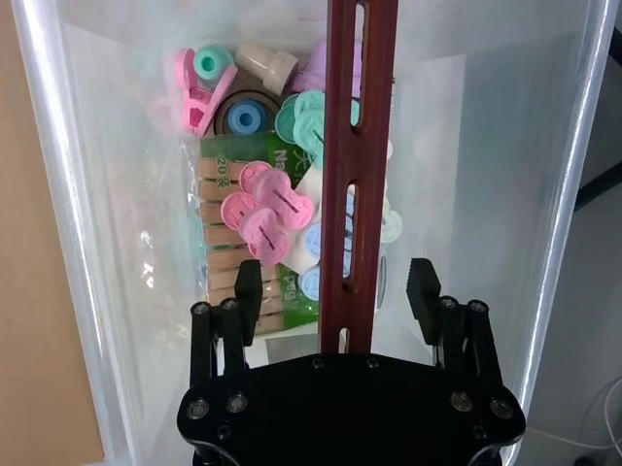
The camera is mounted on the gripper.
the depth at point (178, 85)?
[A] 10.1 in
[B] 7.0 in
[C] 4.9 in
A
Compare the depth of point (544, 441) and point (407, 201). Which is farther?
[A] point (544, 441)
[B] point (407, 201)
A
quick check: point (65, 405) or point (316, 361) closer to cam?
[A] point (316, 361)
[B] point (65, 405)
A
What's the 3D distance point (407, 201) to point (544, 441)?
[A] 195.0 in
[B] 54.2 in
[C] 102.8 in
B
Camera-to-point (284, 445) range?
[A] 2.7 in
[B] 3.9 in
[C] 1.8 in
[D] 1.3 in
B
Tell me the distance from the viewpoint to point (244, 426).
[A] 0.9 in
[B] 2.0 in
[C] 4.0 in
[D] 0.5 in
C
